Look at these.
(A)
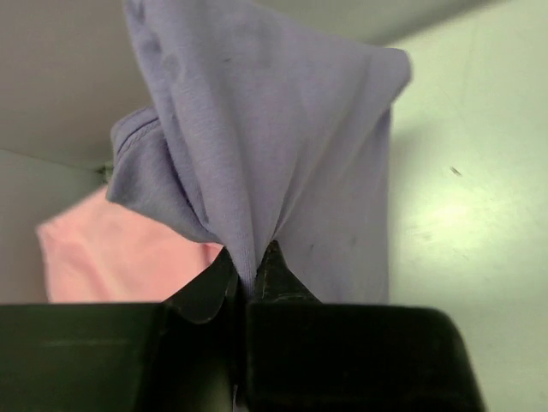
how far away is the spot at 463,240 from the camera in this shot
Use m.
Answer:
0.344 m
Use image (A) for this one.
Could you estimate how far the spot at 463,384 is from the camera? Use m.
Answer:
0.030 m
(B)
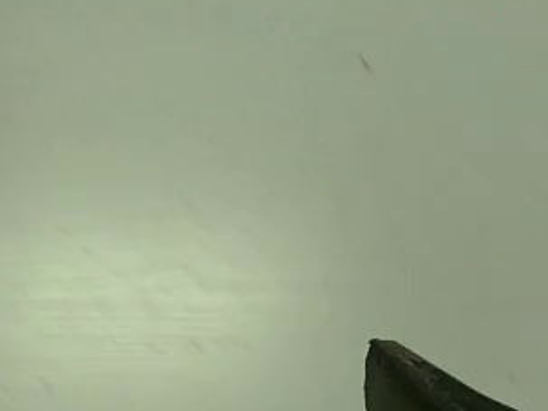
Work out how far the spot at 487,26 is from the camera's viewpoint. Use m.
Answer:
0.473 m
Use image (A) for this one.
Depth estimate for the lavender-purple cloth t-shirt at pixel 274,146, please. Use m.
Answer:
0.142 m
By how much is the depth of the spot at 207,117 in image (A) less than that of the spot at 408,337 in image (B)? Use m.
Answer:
0.273 m
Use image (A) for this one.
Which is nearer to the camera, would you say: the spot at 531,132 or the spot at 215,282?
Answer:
the spot at 215,282
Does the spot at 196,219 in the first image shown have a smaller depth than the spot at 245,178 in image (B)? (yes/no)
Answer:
yes
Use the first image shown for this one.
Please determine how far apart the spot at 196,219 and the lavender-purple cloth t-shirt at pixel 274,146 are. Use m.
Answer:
0.046 m
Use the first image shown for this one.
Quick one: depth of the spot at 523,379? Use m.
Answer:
0.309 m
